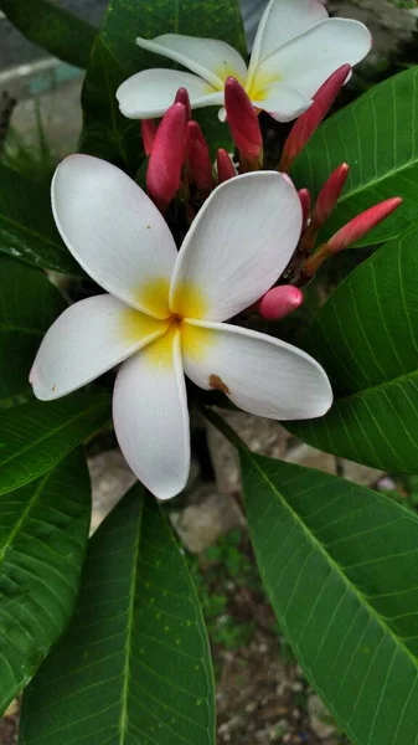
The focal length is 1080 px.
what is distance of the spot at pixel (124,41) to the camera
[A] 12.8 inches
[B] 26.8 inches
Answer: [A]
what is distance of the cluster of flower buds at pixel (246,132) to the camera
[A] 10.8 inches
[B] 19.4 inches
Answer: [A]
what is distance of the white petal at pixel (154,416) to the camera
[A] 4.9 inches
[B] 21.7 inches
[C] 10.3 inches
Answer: [C]
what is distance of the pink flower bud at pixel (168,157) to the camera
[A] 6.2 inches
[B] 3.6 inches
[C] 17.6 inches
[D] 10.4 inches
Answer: [D]
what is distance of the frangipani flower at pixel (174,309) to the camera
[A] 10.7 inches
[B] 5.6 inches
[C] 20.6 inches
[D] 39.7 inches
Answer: [A]
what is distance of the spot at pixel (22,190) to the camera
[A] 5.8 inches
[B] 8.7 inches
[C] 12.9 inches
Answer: [C]
